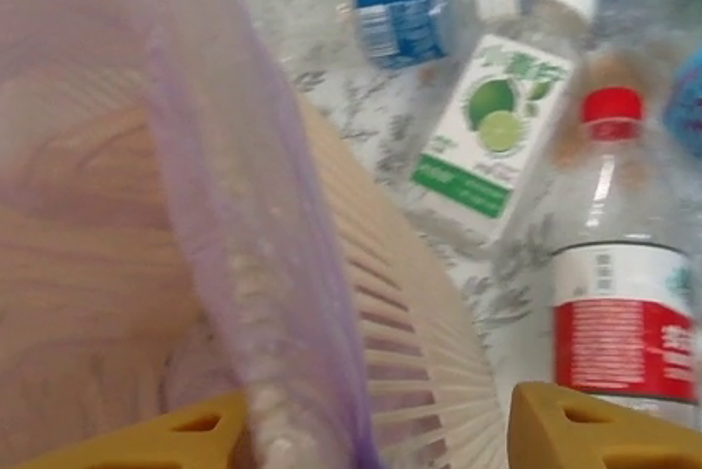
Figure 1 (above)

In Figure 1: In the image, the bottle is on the right.
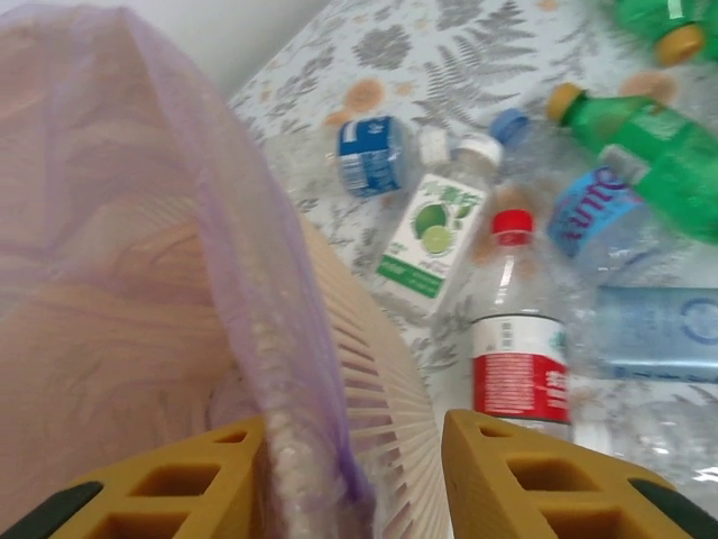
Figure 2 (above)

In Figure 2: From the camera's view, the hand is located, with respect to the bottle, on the left.
